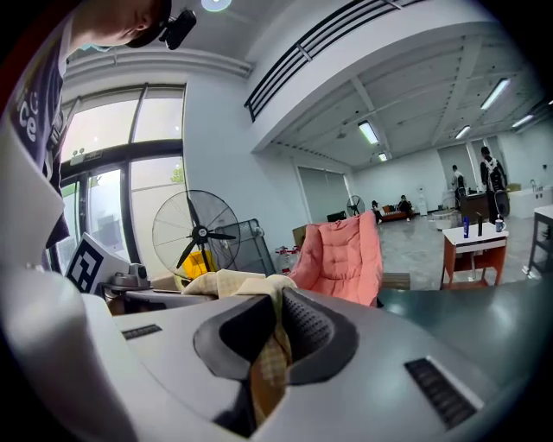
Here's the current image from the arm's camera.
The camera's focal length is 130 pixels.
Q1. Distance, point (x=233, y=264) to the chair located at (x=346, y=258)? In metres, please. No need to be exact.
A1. Best guess: 1.4 m.

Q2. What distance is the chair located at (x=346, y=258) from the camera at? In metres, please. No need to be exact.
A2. It's roughly 1.0 m from the lens.

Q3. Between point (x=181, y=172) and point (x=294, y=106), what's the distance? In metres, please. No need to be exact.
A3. Somewhere around 2.1 m.

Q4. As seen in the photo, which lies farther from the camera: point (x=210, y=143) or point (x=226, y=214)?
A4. Point (x=210, y=143) is more distant.

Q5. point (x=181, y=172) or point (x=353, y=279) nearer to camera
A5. Point (x=353, y=279).

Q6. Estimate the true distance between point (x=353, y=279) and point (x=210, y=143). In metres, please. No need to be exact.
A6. Roughly 2.7 m.

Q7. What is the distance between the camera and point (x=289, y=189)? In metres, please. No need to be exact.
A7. It's about 2.9 m away.

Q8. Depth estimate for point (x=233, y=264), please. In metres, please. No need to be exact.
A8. Depth: 1.7 m.

